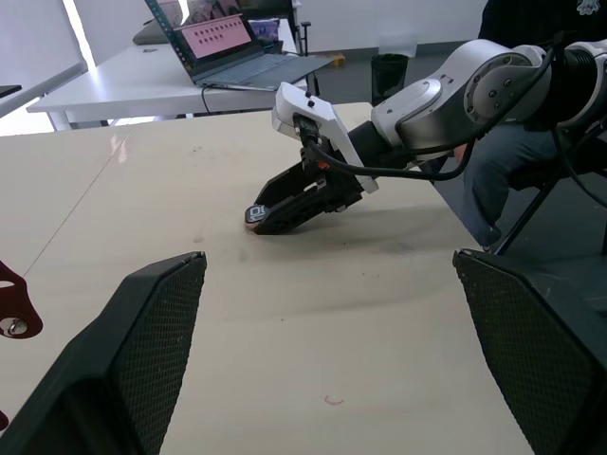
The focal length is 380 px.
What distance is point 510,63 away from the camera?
277mm

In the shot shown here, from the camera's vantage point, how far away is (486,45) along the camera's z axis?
288 millimetres

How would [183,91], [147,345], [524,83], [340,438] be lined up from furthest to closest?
1. [183,91]
2. [524,83]
3. [340,438]
4. [147,345]

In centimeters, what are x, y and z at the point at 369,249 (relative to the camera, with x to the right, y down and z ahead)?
(5.6, 1.8, 32.3)

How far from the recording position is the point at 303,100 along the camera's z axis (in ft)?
0.977

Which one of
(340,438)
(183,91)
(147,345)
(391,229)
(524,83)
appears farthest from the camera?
(183,91)

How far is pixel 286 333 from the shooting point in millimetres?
256

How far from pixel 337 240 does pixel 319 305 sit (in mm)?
79

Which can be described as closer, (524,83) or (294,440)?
(294,440)

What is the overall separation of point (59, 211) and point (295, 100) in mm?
303

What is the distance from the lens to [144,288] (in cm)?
7.4

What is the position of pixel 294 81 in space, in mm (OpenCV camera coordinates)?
(-23, -349, 880)

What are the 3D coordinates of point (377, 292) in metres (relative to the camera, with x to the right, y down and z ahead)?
(0.055, 0.047, 0.281)

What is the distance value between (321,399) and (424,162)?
0.221 metres

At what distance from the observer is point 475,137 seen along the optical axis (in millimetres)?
299

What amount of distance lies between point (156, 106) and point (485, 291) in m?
0.952

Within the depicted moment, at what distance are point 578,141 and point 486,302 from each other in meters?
0.319

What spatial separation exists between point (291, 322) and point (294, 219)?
0.354 feet

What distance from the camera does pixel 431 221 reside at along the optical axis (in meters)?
0.354

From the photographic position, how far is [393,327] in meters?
0.253

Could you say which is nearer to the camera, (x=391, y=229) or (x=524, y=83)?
(x=524, y=83)

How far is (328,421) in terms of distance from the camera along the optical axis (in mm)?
204

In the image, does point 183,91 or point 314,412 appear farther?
point 183,91
